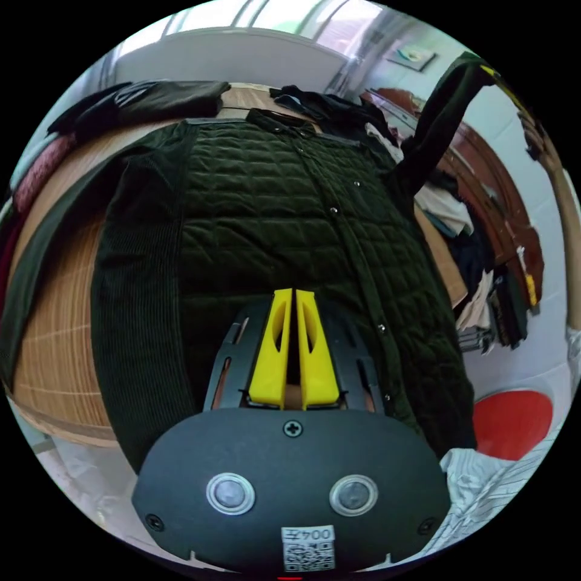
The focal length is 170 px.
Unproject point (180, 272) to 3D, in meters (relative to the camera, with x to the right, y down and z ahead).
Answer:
(-0.117, -0.025, 0.154)

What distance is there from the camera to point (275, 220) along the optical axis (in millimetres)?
219

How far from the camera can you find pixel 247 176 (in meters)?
0.233

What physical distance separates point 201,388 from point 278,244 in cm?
18.1

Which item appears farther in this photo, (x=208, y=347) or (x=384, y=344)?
(x=384, y=344)

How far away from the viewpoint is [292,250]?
21.2cm

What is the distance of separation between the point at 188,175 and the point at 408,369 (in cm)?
46.1

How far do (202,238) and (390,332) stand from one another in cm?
27.8

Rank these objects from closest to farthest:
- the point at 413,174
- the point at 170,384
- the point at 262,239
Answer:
the point at 170,384 < the point at 262,239 < the point at 413,174

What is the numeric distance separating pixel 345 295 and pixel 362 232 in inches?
5.28

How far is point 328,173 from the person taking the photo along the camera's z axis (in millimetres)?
311

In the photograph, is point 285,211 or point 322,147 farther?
point 322,147

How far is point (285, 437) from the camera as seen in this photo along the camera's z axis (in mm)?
43

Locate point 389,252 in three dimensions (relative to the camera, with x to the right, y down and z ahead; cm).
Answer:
(18.4, -8.4, 28.9)

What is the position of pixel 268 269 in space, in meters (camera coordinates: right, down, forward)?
(-0.029, -0.032, 0.193)

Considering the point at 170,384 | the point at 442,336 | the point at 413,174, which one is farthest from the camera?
the point at 413,174

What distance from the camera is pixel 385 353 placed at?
209 mm

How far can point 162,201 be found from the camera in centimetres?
15.8

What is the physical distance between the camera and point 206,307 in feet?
0.511

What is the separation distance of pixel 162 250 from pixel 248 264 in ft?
0.326

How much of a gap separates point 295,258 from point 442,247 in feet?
2.184

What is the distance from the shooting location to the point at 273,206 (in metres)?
0.226

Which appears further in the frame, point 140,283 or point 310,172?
point 310,172
